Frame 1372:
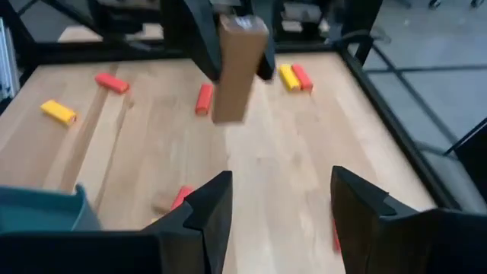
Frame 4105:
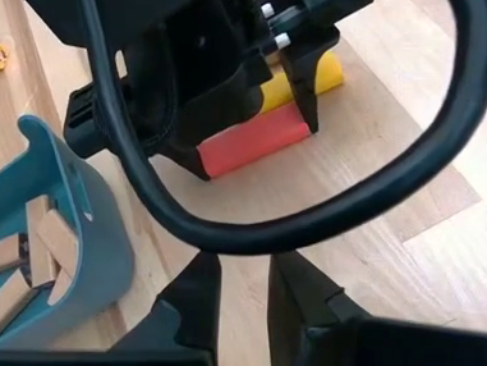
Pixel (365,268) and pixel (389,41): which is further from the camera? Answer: Pixel (389,41) lies farther out.
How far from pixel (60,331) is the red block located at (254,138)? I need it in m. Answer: Around 0.189 m, point to point.
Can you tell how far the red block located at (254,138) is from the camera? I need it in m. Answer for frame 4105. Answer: Approximately 0.288 m.
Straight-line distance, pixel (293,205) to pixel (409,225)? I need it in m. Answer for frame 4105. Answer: About 0.068 m apart.
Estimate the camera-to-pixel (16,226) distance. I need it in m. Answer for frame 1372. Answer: The camera is 0.320 m from pixel (16,226).
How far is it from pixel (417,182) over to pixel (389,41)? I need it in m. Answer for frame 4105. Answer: Estimated: 0.245 m.
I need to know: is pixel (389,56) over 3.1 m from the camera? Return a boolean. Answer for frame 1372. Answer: false
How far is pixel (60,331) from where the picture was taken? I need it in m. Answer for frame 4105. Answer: Close to 0.267 m.
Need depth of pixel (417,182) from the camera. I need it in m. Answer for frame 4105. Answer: I'd estimate 0.076 m.
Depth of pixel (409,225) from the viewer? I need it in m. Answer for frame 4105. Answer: Estimated at 0.253 m.
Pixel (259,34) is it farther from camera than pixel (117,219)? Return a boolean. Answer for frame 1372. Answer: false
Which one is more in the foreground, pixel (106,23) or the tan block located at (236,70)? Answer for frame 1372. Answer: Closer: the tan block located at (236,70)
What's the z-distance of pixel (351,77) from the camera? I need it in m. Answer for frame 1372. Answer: 0.554 m.
